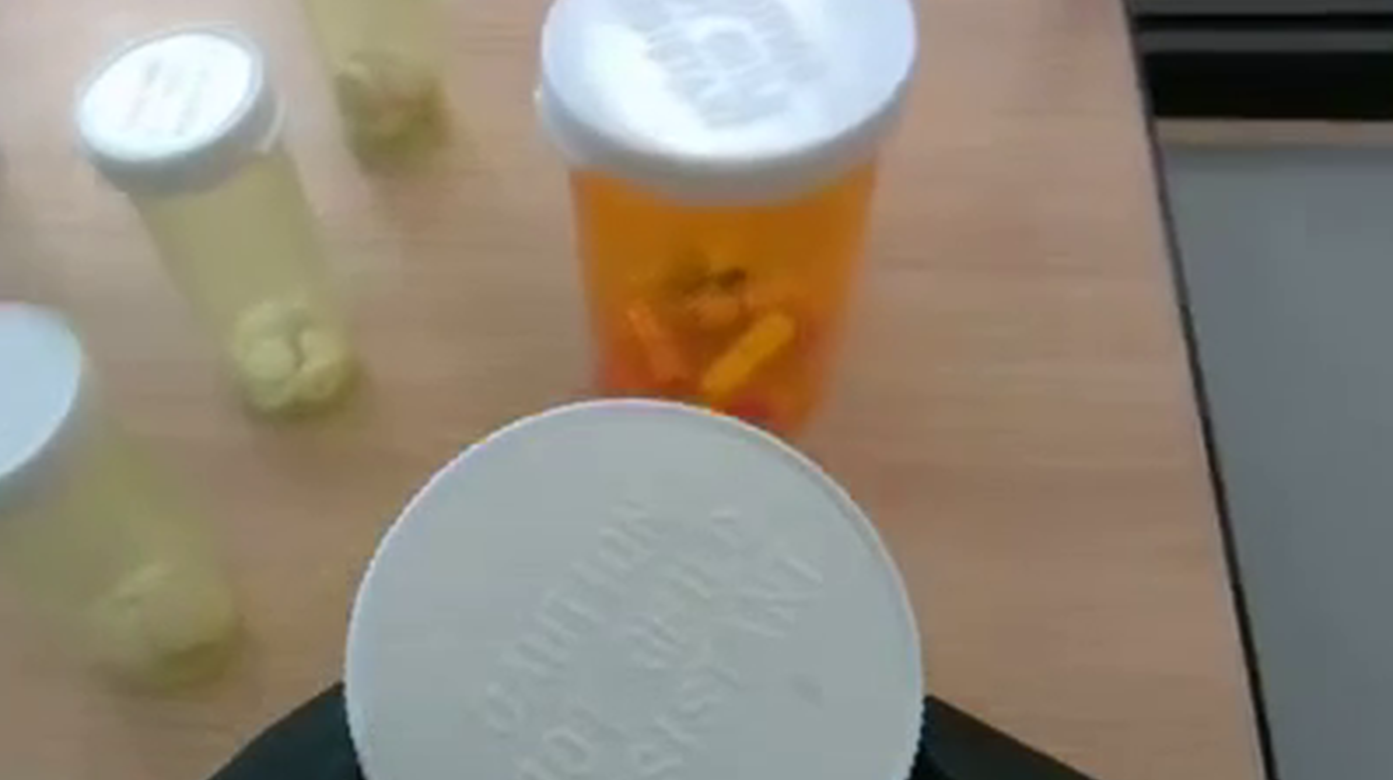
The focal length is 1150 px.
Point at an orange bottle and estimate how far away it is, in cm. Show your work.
Position in the image: (726, 85)
Edges: (543, 122), (871, 197)
Size in pixels = sqrt((871 - 543)^2 + (197 - 122)^2) = 336 px
Actual size: about 4.0 cm
Depth = focal length * actual size / size in pixels = 1150 * 4.0 / 336 = 13.7 cm
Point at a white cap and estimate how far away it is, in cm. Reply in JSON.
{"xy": [638, 652], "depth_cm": 8.8}
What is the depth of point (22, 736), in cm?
17.8
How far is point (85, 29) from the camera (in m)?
0.262
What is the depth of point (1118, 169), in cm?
20.6
